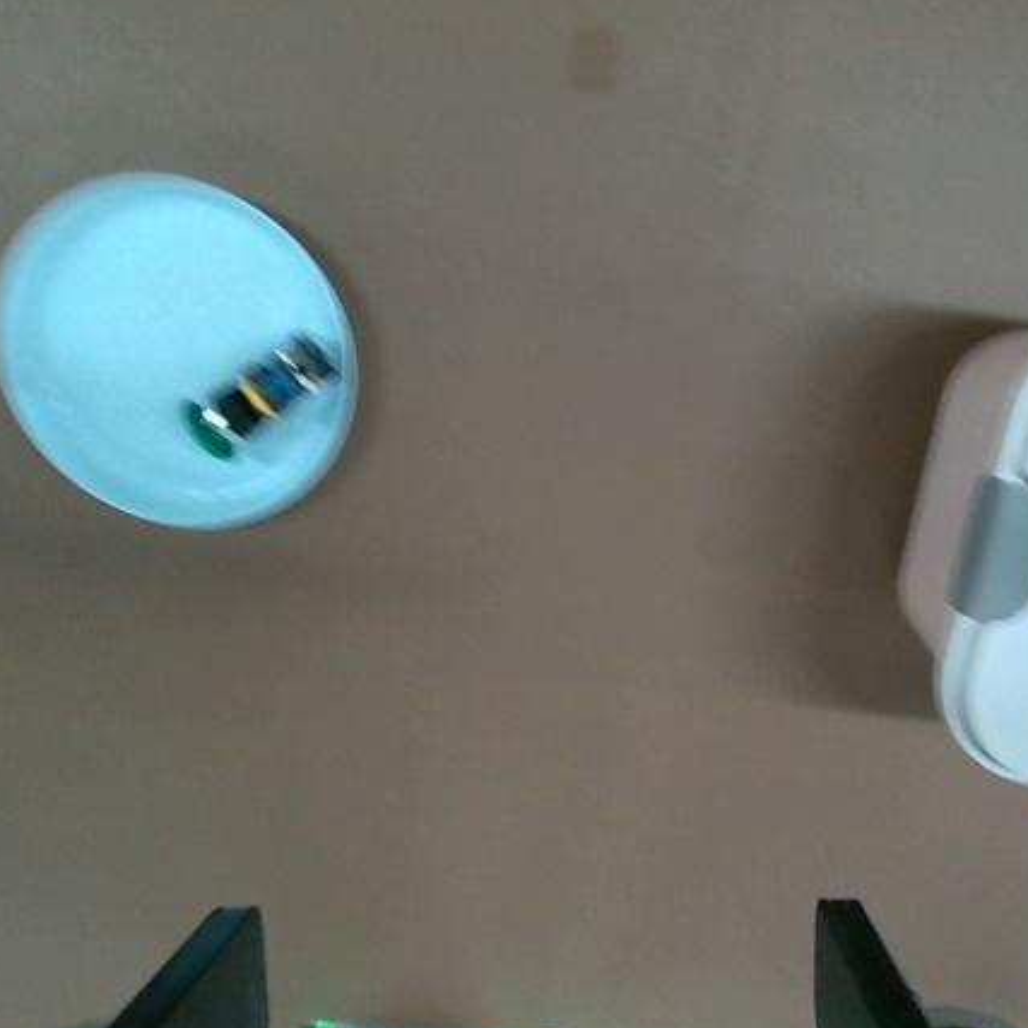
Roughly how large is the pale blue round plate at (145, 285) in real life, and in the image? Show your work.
Actual size ≈ 18.6 cm
Opposite edges: (57, 467), (291, 233)
Size in pixels = sqrt((291 - 57)^2 + (467 - 233)^2) = 331 px
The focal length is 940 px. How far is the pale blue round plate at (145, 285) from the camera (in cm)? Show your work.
Depth = focal length * actual size / size in pixels = 940 * 18.6 / 331 = 52.8 cm
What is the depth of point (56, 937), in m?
0.627
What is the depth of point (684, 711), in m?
0.604
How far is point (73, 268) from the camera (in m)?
0.495
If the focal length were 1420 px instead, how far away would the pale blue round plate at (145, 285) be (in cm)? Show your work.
Depth = focal length * actual size / size in pixels = 1420 * 18.6 / 331 = 79.8 cm
